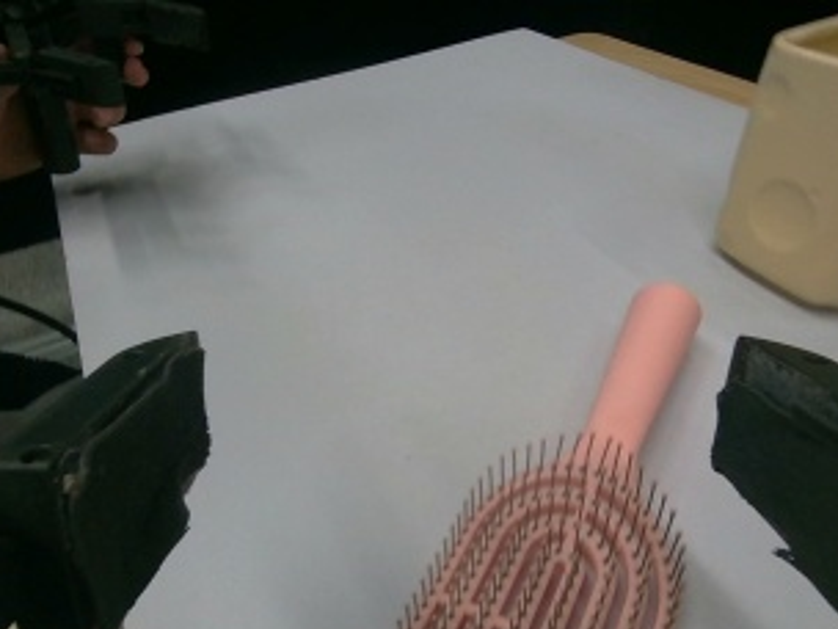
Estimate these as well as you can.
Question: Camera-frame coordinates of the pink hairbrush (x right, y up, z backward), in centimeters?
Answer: [4.9, -8.1, -18.9]

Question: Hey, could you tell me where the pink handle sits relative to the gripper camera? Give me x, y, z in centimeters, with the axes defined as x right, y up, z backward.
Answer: [10.9, 0.2, -24.9]

